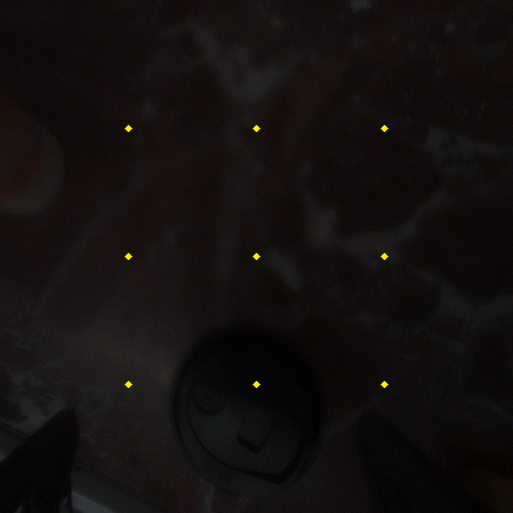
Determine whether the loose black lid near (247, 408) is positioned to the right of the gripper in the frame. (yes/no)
Yes.
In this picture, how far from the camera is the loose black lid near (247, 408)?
15.6 cm.
